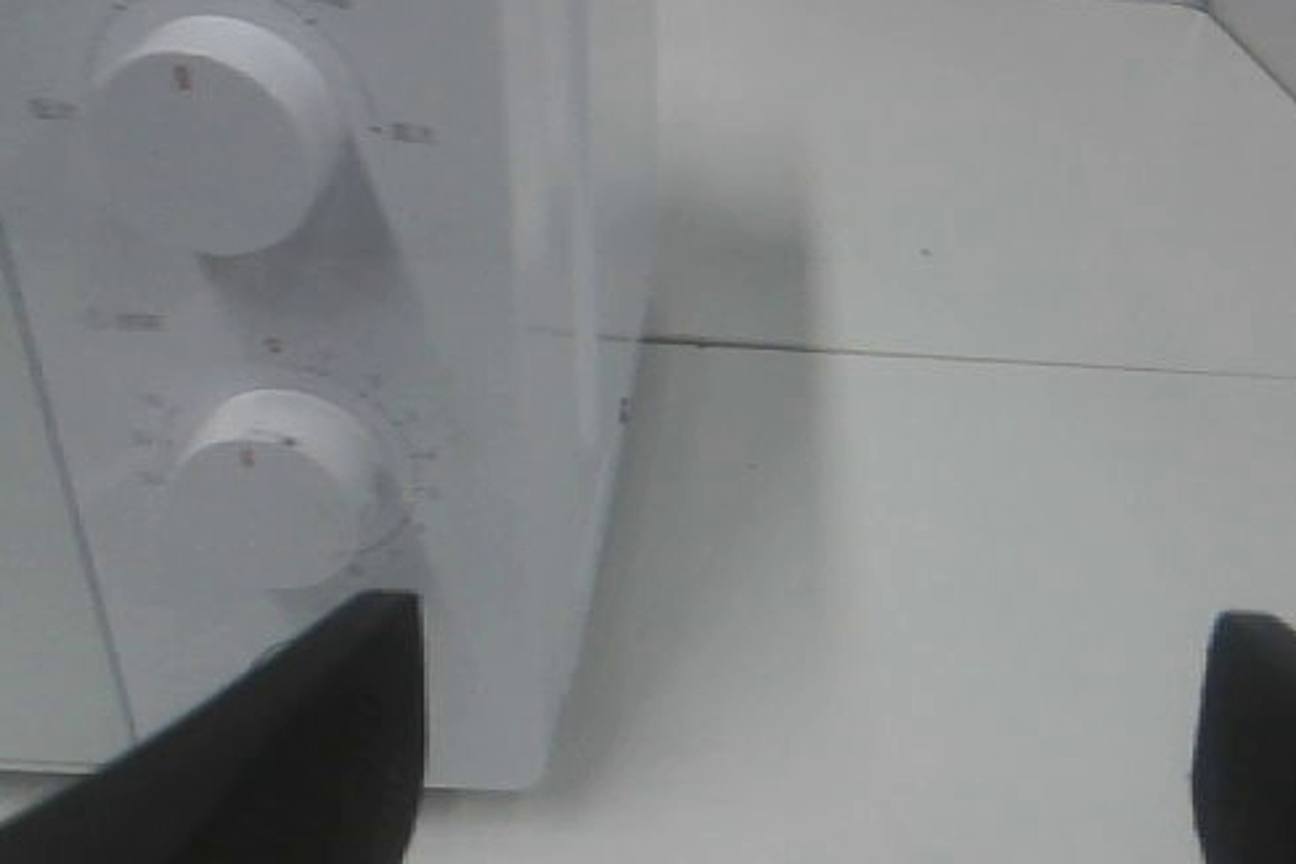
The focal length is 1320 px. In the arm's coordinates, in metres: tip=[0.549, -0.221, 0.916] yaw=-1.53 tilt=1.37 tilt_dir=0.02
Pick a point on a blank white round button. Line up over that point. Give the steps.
Blank white round button: at (218, 133)
Where the gripper would land: below the image
Error right in the image ≈ -0.098 m
Error up in the image ≈ 0.122 m
Image right, in the arm's axes = (cos(yaw), sin(yaw)) = (cos(-1.53), sin(-1.53)) = (0.041, -0.999)
Image up, in the arm's axes = (-sin(yaw), cos(yaw)) = (0.999, 0.041)
Move = error right × image right + error up × image up = -0.098 × (0.041, -0.999) + 0.122 × (0.999, 0.041) = (0.118, 0.103) m
New position = tip + move = (0.549, -0.221) + (0.118, 0.103) = (0.667, -0.118) m
Length of the move = √(0.118² + 0.103²) = 0.157 m
Lined up already (within 0.02 m)? 0.157 ≥ 0.02, so no
